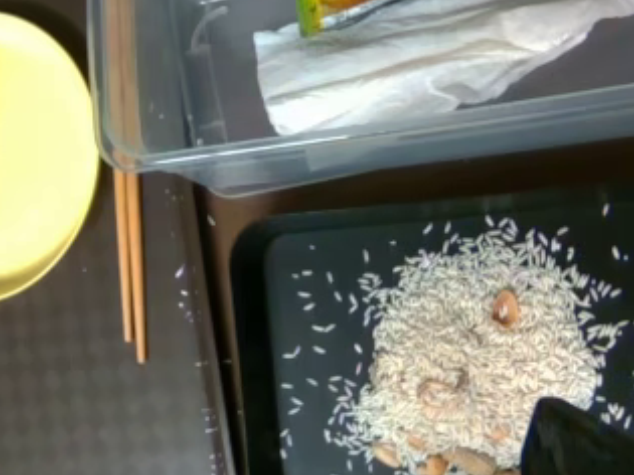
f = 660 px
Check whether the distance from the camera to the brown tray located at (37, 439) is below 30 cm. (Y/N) N
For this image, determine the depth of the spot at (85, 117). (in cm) Roughly 38.4 cm.
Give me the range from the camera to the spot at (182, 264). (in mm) About 377 mm from the camera.
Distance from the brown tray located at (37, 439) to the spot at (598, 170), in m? Straight line: 0.353 m.
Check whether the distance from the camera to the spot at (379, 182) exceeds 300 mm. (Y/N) Y
